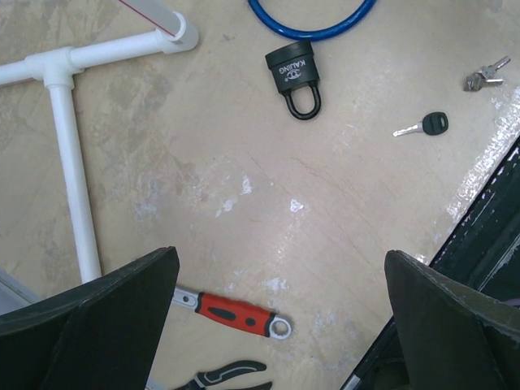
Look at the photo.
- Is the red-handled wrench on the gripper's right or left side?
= left
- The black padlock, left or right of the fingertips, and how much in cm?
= 0.1 to the right
